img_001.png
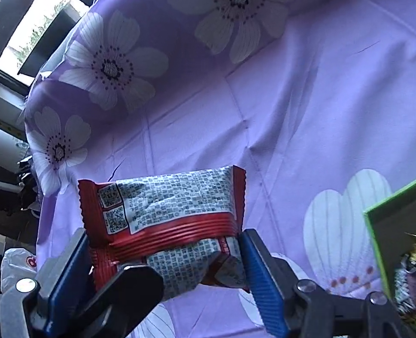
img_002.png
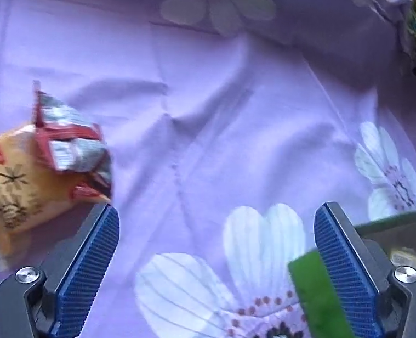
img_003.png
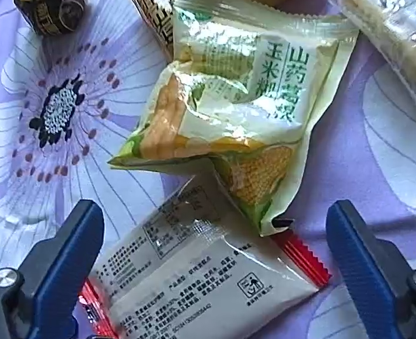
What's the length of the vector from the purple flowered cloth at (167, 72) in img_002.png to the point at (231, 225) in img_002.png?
165 millimetres
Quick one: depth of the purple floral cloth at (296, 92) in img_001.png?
286 millimetres
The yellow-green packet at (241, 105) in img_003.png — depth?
128 millimetres
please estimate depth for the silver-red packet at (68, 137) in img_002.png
198 millimetres
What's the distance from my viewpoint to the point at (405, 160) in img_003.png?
114 millimetres
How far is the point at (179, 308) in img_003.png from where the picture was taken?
128 millimetres
